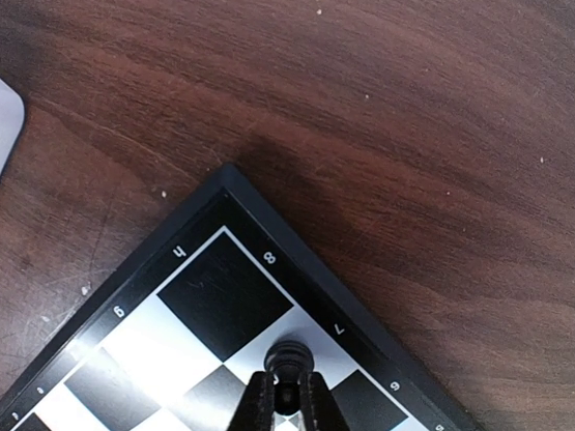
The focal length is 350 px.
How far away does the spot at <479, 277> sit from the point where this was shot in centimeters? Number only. 12.2
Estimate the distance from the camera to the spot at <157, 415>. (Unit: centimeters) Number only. 11.0
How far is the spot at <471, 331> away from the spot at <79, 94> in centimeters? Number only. 18.4
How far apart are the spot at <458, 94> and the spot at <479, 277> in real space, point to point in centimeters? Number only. 7.0
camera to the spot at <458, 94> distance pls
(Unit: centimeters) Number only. 11.7
